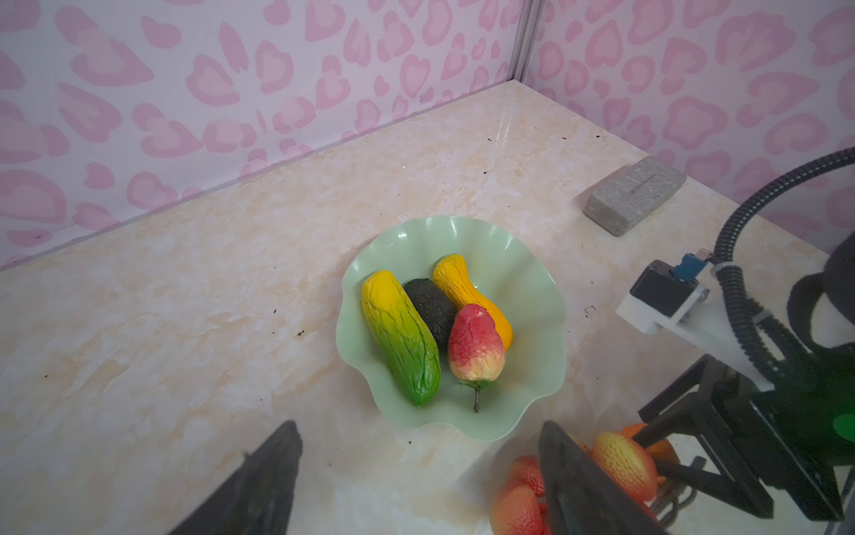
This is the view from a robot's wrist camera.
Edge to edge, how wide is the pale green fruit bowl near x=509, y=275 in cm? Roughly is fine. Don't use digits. twenty-one centimetres
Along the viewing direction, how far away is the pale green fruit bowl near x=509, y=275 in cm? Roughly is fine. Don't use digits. thirty-five centimetres
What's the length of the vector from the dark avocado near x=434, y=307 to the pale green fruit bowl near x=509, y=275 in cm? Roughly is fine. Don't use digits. ten centimetres
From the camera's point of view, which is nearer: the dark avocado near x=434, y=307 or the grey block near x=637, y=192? the dark avocado
